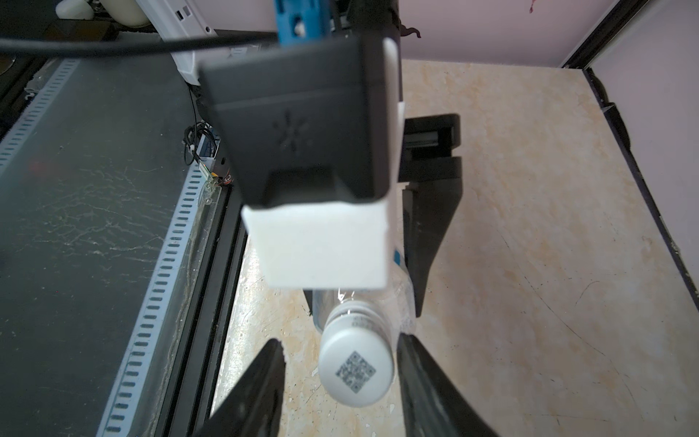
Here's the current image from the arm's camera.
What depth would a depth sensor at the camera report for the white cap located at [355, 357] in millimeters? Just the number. 92
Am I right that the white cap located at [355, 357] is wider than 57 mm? nope
